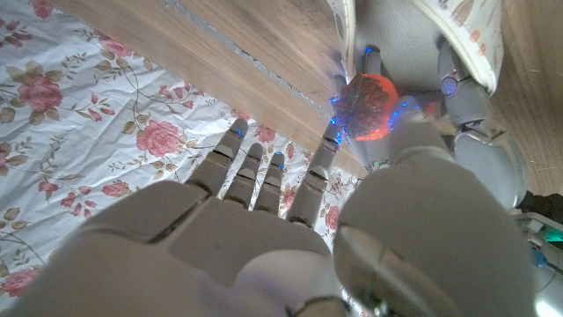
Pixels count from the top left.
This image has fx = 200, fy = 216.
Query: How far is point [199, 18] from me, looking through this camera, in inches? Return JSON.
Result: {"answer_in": 9.3}
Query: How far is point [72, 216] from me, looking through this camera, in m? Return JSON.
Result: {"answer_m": 0.385}
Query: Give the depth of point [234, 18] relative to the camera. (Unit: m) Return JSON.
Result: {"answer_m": 0.216}
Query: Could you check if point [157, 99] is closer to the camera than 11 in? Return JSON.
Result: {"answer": false}
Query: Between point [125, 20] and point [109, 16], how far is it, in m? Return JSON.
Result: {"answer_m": 0.031}
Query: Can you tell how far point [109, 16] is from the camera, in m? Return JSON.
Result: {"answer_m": 0.310}
